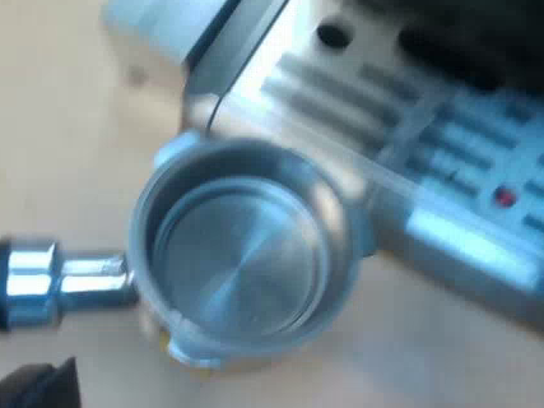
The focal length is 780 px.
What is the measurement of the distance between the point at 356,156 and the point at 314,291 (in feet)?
0.538

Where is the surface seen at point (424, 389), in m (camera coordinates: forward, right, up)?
(0.381, 0.076, -0.092)

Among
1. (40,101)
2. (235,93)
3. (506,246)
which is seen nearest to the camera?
(506,246)

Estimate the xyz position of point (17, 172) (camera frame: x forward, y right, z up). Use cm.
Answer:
(43.1, -13.5, 1.6)

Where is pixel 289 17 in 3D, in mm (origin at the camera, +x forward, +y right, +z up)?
(394, 9, 94)

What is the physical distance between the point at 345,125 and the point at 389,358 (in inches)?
4.69

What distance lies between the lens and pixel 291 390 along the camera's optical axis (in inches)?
15.06

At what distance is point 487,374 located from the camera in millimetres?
382

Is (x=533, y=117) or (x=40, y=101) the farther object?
(x=40, y=101)

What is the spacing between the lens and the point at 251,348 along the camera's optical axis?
19.3 cm

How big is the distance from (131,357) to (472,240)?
176mm

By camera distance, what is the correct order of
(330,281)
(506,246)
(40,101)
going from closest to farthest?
1. (330,281)
2. (506,246)
3. (40,101)

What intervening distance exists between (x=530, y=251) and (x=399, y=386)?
95 millimetres

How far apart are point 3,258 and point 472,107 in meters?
0.242

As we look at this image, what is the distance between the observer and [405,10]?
15.51 inches

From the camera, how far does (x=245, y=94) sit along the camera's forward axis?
379mm

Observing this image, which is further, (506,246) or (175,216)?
(506,246)

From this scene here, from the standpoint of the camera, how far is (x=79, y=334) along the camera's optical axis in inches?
15.61

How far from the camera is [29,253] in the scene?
0.214 m

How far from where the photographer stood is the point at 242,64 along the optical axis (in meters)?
0.386

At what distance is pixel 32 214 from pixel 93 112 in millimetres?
66

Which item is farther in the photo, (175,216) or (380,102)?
(380,102)

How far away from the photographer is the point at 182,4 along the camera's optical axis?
0.404m
